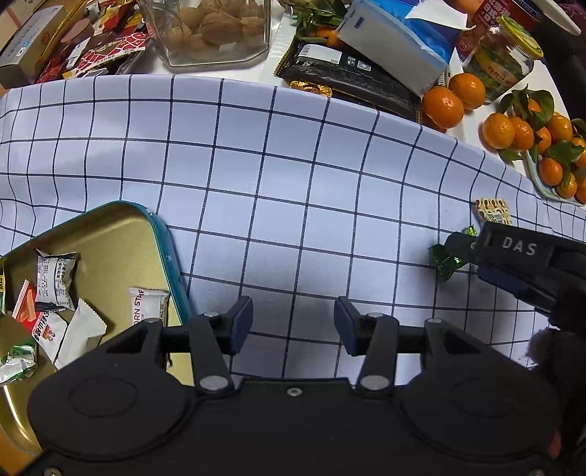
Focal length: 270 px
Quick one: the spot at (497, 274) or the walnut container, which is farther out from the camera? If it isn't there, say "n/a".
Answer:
The walnut container
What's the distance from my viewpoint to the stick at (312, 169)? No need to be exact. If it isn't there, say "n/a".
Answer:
n/a
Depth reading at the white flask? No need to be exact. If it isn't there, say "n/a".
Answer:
n/a
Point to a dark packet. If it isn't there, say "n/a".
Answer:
(348, 74)
